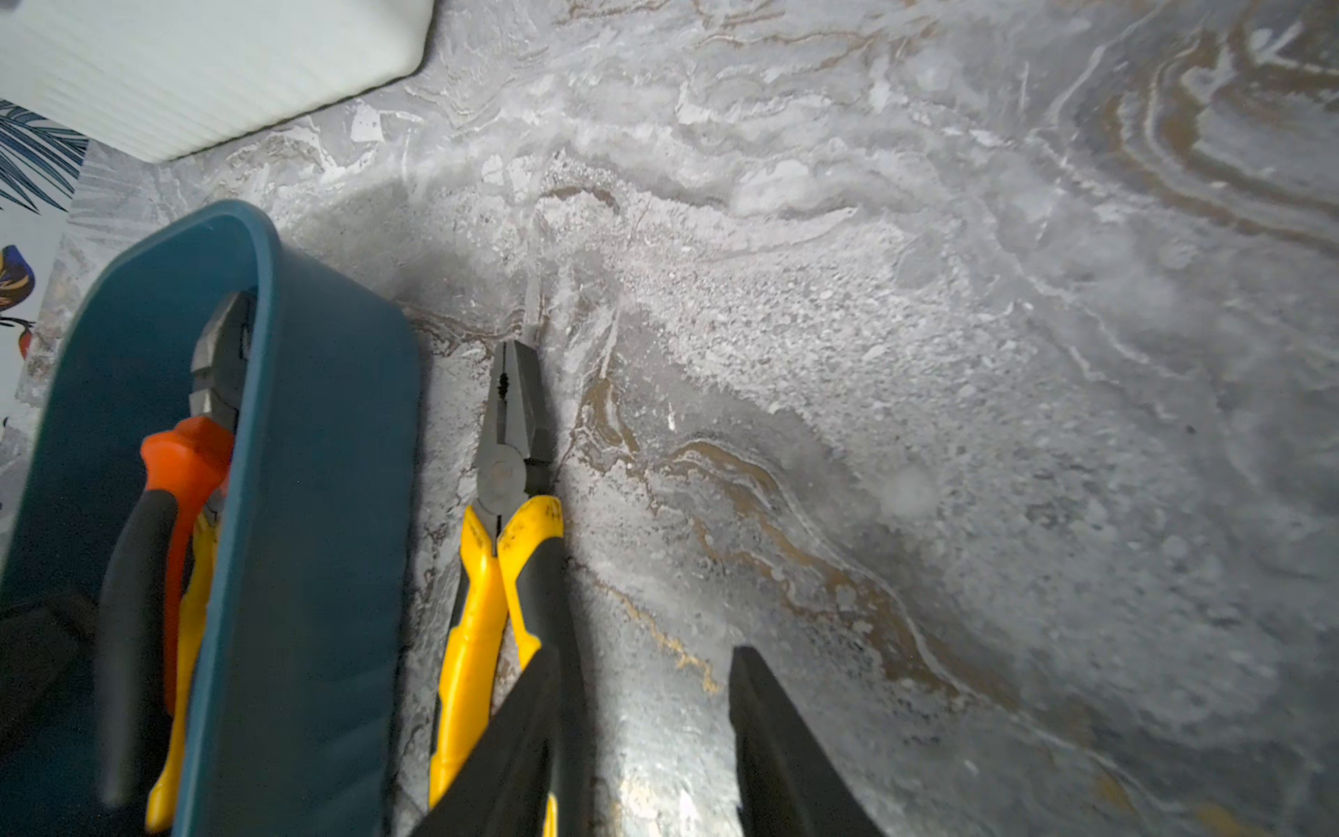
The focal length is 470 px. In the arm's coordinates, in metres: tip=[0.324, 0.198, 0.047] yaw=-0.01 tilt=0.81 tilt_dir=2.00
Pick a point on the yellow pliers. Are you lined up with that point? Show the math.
Yellow pliers: pixel (513, 582)
Spot straight below the gripper: (708, 642)
Gap right in the picture ≈ -0.054 m
Gap up in the picture ≈ 0.013 m
Picture right, in the arm's axes = (cos(yaw), sin(yaw)) = (cos(-0.01), sin(-0.01)) = (1.000, -0.010)
Picture up, in the arm's axes = (-sin(yaw), cos(yaw)) = (0.010, 1.000)
Move = gap right · picture right + gap up · picture up = -0.054 · (1.000, -0.010) + 0.013 · (0.010, 1.000) = (-0.054, 0.014) m
Goal = tip + move = (0.324, 0.198) + (-0.054, 0.014) = (0.270, 0.212) m
Distance to move = √((-0.054)² + 0.014²) = 0.056 m
Lined up (within 0.02 m)? 0.056 ≥ 0.02, so no
